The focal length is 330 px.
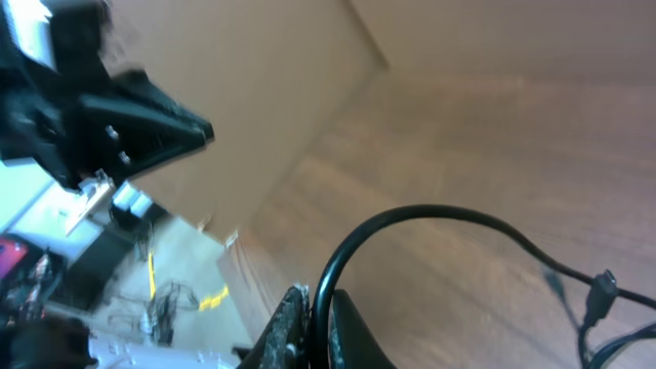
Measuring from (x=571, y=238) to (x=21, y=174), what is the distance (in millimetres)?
4204

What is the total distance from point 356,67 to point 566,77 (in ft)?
1.936

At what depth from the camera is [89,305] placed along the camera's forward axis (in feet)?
10.783

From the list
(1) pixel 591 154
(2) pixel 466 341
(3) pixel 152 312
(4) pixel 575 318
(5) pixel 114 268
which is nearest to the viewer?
(4) pixel 575 318

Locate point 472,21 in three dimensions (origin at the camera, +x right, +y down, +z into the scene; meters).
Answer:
(0.303, -0.334, 0.681)

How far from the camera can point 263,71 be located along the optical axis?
3.055 ft

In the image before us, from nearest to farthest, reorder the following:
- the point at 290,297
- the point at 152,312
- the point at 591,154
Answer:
the point at 290,297, the point at 591,154, the point at 152,312

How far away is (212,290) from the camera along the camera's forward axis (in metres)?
2.452

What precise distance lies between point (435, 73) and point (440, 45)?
10.5 centimetres

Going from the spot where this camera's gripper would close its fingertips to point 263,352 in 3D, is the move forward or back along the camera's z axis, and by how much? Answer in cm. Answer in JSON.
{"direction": "back", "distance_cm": 3.5}

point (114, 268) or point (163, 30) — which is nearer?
point (163, 30)

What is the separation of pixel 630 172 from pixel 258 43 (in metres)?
0.839

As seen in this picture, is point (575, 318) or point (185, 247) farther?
point (185, 247)

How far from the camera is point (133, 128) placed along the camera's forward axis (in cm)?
24.0

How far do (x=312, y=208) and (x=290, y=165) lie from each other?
8.92 inches

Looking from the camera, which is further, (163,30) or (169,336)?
(169,336)

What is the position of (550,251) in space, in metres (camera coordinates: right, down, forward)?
(0.326, 0.099, 0.475)

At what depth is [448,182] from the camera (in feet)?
2.163

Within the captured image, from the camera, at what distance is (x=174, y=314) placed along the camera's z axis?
256.7 centimetres

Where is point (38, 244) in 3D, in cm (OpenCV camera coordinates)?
(-284.7, 61.3, 326.8)

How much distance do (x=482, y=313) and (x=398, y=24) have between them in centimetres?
70.7

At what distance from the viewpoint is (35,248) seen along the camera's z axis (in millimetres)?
2490

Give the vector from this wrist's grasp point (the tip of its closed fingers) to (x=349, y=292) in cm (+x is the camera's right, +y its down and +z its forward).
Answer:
(4.7, 17.8, 55.0)

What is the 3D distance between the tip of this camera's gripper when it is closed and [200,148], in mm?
184

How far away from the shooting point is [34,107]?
24.1cm

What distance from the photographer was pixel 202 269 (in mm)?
2728

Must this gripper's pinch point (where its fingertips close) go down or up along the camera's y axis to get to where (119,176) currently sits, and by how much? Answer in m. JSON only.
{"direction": "up", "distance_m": 0.039}
